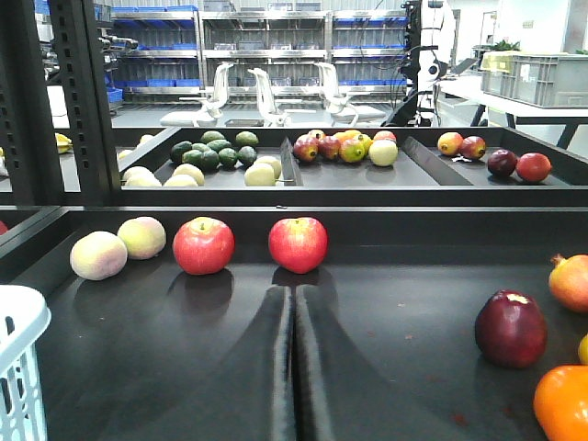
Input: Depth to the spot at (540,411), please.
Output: About 43.0 centimetres.
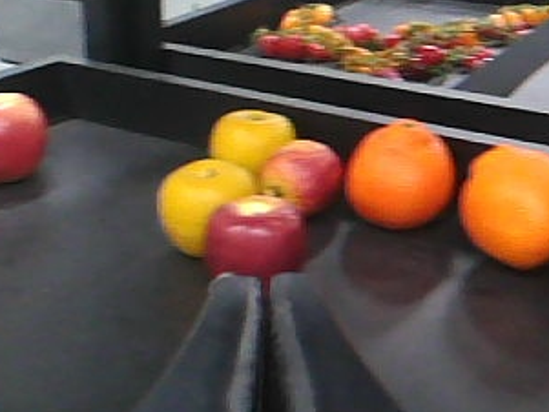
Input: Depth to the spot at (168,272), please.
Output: About 74.0 centimetres.
